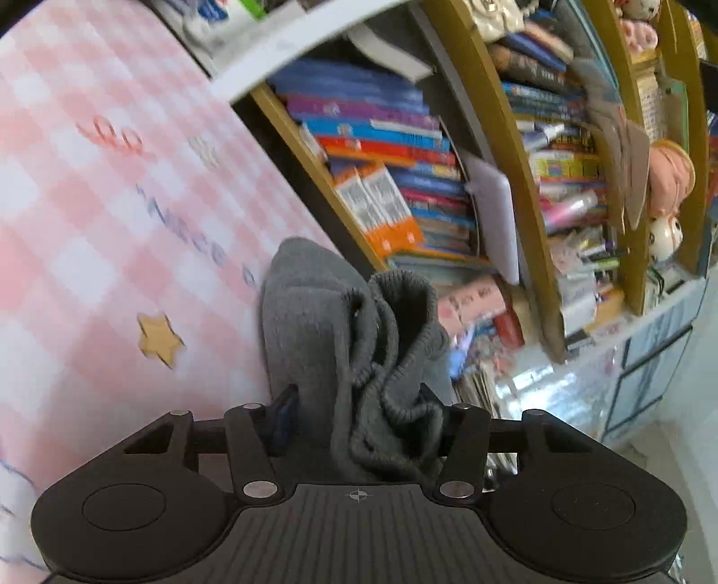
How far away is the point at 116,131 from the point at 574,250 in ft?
2.439

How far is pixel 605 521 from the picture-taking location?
0.135ft

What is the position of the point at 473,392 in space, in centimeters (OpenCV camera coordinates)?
(24.6, 17.8, 68.2)

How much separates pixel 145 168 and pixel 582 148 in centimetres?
68.6

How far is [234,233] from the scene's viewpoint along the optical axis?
0.752 feet

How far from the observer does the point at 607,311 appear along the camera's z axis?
74.8cm

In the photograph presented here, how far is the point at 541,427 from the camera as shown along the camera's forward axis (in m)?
0.077

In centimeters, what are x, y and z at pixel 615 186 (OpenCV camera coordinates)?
(51.6, -24.9, 49.7)

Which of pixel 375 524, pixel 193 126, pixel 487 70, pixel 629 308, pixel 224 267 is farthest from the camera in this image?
pixel 629 308

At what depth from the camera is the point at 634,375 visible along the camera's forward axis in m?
1.558

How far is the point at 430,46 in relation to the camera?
41.0 centimetres

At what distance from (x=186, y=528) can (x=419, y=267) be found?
60.7 centimetres

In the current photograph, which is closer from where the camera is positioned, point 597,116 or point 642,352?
point 597,116

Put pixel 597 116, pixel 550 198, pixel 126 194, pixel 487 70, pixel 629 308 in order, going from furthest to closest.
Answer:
pixel 629 308, pixel 550 198, pixel 597 116, pixel 487 70, pixel 126 194

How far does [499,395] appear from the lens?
843mm

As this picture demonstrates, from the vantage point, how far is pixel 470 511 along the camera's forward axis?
5.4cm

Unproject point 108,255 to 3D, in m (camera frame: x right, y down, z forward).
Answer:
(-0.109, -0.024, 0.115)

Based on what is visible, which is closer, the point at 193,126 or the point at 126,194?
the point at 126,194

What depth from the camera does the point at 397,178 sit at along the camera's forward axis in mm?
509

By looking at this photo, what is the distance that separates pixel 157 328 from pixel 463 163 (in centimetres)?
52.8

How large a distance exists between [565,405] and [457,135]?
1728 mm

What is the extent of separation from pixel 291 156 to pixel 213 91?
16.1 centimetres

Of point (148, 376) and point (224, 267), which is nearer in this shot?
point (148, 376)
